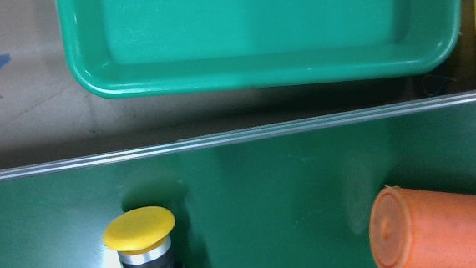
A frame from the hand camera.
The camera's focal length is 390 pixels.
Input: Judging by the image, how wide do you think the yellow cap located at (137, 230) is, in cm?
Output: The yellow cap located at (137, 230): about 4 centimetres.
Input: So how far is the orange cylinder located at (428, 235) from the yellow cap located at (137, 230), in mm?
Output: approx 150 millimetres
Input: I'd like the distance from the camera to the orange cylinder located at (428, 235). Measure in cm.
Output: Roughly 19 centimetres.
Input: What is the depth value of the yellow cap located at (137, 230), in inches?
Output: It's about 8 inches away.
